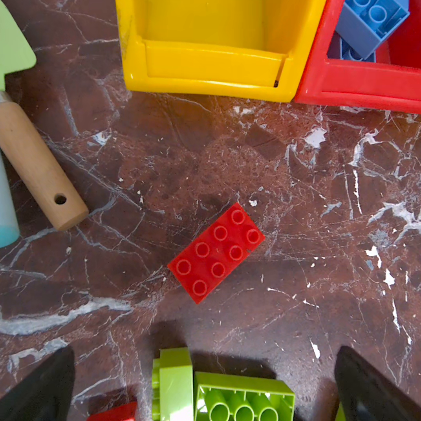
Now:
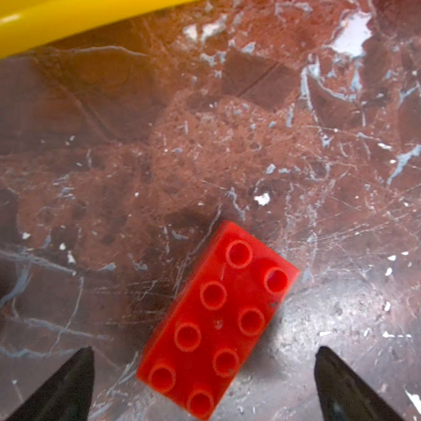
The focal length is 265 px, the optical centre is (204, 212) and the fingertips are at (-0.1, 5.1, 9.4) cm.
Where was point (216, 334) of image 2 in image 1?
[216, 254]
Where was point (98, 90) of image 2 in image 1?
[182, 120]
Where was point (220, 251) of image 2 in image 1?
[228, 214]
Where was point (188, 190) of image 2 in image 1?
[215, 185]
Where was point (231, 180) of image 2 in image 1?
[238, 187]
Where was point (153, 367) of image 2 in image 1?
[180, 260]
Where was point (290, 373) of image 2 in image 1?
[246, 307]
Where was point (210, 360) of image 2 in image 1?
[210, 266]
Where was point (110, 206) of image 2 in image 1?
[171, 179]
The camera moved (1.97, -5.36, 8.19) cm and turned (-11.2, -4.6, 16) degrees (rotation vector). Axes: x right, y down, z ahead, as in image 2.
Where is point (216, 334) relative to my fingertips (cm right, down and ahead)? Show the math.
In image 1: (216, 254)
Lens distortion: small
Without the rotation = (216, 254) rotated by (11.2, 4.6, -16) degrees = (241, 195)
Disparity in y = 195 - 334 = -139 px
Pixels from centre = 195 - 212 = -17 px
Depth = (focal length × move down - pixels from centre × move ahead) / disparity = (265 × (-5.36) - (-17) × 8.19) / (-139) = (-1420.4 - (-139.23)) / (-139) = -1281.17 / (-139) = 9.2 cm
Right of the camera ≈ 0.4 cm
Down from the camera ≈ 3.9 cm
Offset = (right, down, depth) - fingertips = (0.4, 3.9, 9.2) - (-0.1, 5.1, 9.4) = (0.5, -1.2, -0.2) cm
If I closed now, would that point be between the fingertips? maybe
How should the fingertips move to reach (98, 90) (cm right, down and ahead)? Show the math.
In image 1: (182, 120)
Lens distortion: small
Without the rotation = (182, 120) rotated by (11.2, 4.6, -16) degrees = (168, 66)
Disparity in x = 168 - 98 = 70 px
Pixels from centre = 168 - 204 = -36 px
Depth = (focal length × move right - pixels from centre × move ahead) / disparity = (265 × 1.97 - (-36) × 8.19) / 70 = (522.05 - (-294.84)) / 70 = 816.89 / 70 = 11.7 cm
Right of the camera ≈ -4.7 cm
Down from the camera ≈ -5.1 cm
Offset = (right, down, depth) - fingertips = (-4.7, -5.1, 11.7) - (-0.1, 5.1, 9.4) = (-4.6, -10.2, 2.3) cm
If I closed now, would that point be between the fingertips? no
